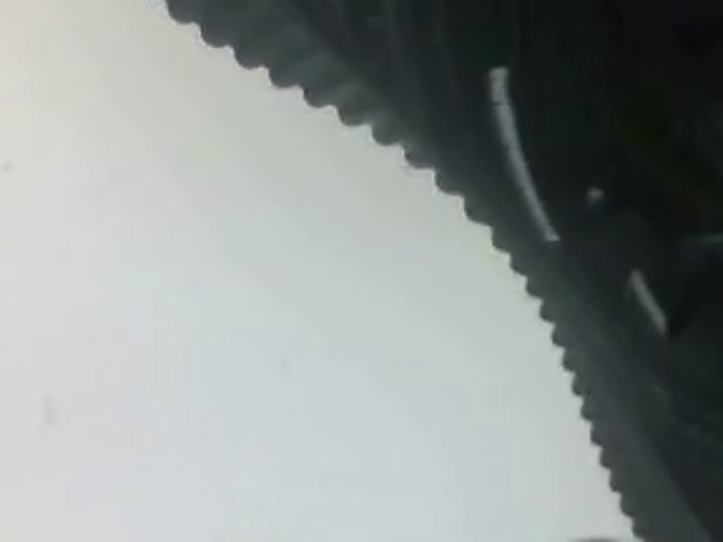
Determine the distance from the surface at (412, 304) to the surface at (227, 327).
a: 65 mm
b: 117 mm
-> a
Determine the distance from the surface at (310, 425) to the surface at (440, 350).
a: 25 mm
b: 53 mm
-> b
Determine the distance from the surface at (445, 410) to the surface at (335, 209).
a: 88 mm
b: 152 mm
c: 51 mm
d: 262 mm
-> a
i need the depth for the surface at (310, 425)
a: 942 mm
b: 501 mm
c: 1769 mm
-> b
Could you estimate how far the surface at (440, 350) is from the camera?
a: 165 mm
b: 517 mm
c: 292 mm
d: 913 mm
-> b
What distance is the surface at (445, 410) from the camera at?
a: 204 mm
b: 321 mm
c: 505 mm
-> c
